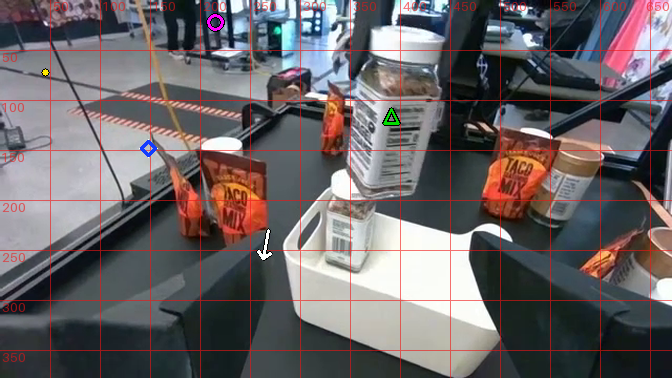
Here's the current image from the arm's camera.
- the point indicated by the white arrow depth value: 0.10m
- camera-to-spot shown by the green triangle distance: 0.21m
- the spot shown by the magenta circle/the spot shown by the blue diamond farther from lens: the spot shown by the magenta circle
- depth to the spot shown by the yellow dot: 3.76m
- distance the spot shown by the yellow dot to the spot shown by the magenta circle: 2.03m
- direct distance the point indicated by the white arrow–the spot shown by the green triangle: 0.14m
